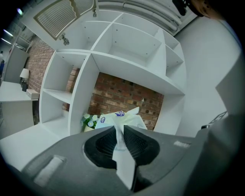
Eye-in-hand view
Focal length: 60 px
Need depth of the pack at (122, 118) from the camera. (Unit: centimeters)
11.6 cm.

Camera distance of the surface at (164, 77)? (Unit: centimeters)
27.9 cm.

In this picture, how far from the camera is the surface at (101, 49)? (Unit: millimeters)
292 mm.

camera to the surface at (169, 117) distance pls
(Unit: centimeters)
42.9 cm.

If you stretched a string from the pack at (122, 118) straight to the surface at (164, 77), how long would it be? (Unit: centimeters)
33.8 cm.

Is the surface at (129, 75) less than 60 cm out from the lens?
Yes.

